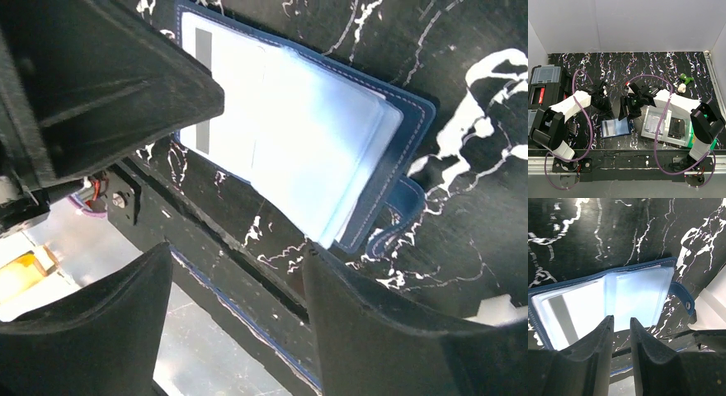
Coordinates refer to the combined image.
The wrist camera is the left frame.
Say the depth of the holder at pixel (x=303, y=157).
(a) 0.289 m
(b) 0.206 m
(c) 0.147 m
(b)
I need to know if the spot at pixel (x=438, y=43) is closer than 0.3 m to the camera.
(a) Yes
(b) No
(a)
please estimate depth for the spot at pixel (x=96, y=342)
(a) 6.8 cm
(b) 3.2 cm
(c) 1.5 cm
(a)
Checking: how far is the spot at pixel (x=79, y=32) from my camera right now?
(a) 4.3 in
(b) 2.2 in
(a)
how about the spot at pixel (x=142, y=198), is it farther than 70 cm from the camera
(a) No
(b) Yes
(a)
